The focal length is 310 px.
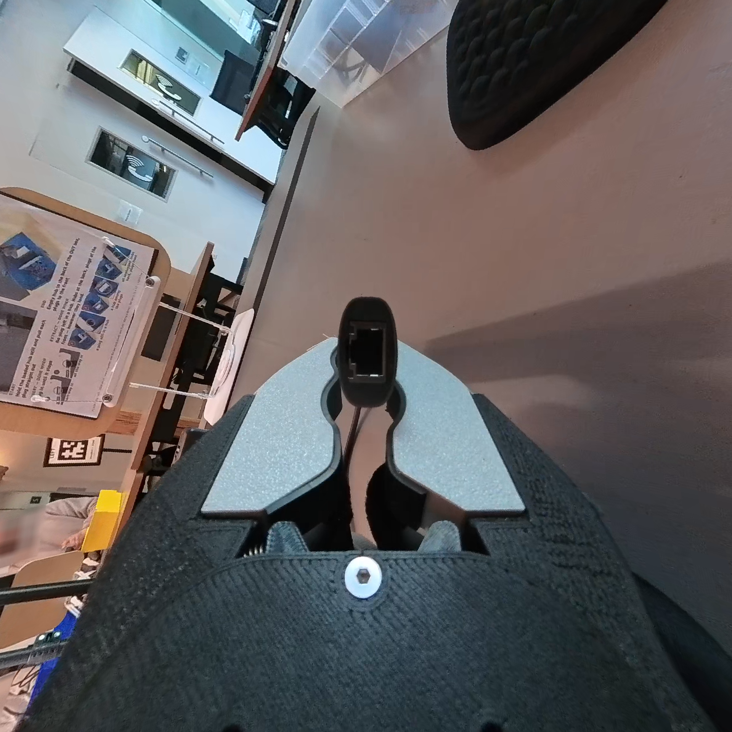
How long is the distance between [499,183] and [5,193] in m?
0.656

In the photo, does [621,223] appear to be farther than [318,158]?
No

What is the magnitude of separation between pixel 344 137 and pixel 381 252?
28.9cm

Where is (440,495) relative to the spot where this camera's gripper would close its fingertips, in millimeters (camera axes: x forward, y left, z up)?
(-78, -16, -37)

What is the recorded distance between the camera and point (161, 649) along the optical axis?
0.138ft

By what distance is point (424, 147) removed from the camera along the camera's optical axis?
263 mm

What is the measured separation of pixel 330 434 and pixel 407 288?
6.67 inches

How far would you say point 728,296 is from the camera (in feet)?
0.316

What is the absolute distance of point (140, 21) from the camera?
3.856m

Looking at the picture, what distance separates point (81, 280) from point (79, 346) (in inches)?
3.94

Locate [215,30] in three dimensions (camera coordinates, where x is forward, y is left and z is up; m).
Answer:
(4.068, 1.992, 4.447)

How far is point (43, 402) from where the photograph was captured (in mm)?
451

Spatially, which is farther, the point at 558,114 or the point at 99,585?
the point at 558,114

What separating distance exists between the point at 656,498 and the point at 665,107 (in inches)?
6.05

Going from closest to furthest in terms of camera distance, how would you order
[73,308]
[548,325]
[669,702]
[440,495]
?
[669,702] → [440,495] → [548,325] → [73,308]

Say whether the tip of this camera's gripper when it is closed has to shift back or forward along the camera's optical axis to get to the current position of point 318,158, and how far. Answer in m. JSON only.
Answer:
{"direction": "forward", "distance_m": 0.377}

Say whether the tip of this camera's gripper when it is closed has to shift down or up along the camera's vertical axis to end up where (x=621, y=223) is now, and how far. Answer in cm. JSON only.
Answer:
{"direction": "up", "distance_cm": 4.9}

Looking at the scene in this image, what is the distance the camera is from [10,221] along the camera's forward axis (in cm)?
43.7

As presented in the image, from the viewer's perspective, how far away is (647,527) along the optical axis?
0.096m

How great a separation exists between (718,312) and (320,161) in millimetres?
555

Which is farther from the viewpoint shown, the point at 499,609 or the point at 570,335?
the point at 570,335

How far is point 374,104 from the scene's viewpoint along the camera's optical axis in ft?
1.258

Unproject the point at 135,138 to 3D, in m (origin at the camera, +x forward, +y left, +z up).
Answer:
(3.846, 2.886, 2.853)

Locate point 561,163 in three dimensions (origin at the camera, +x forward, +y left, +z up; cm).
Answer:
(15.6, -9.9, 10.3)

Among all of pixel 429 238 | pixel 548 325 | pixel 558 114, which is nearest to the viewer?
pixel 548 325

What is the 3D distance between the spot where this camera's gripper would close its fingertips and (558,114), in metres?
0.164

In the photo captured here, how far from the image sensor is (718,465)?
0.291ft
